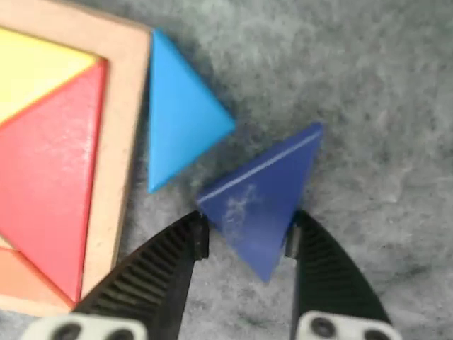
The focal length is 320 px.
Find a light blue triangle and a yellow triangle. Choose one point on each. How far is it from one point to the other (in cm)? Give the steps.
Light blue triangle: pixel (189, 120), depth ≈ 9.4 cm
Yellow triangle: pixel (35, 65), depth ≈ 9.0 cm
Offset across the image ≈ 4.5 cm
Depth offset = 9.4 − 9.0 = 0.4 cm
Total distance = √(offset across the image² + depth offset²) = √(4.5² + 0.4²) = 4.5 cm
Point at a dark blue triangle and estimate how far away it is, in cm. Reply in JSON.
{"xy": [250, 205], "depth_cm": 11.0}
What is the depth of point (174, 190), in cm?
11.8
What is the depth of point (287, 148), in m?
0.10
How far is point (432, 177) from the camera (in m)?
0.11
